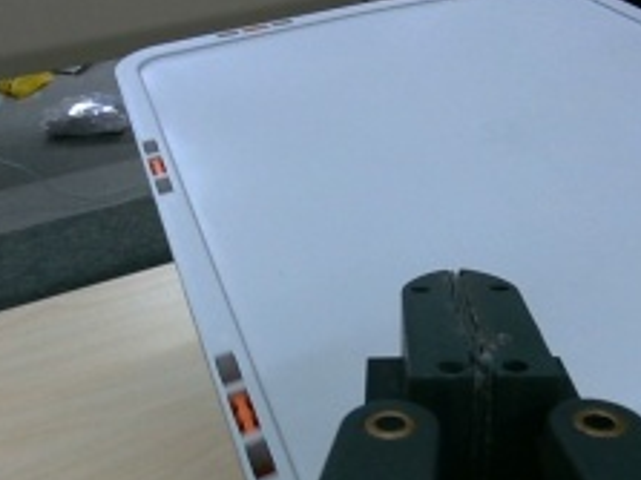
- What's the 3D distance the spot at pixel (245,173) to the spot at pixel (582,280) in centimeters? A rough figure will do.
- around 12 centimeters
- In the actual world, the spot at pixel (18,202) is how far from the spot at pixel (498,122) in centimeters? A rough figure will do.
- around 163 centimeters
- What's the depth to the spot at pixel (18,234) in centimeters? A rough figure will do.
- around 155 centimeters
